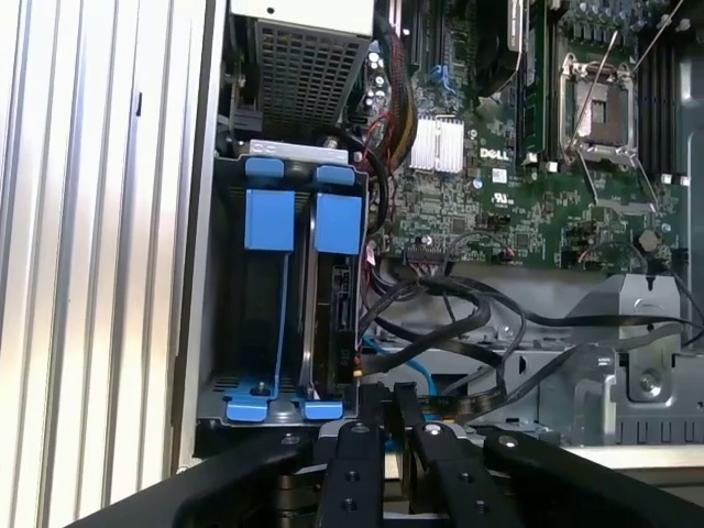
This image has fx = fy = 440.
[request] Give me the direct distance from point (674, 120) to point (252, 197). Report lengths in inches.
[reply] ~16.2 in
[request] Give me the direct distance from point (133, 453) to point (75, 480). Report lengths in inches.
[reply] ~1.6 in
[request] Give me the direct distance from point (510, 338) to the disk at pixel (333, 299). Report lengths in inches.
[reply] ~8.9 in
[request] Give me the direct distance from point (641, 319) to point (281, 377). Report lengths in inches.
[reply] ~9.1 in
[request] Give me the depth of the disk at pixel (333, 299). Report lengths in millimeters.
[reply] ~199 mm
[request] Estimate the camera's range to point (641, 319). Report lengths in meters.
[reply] ~0.279 m
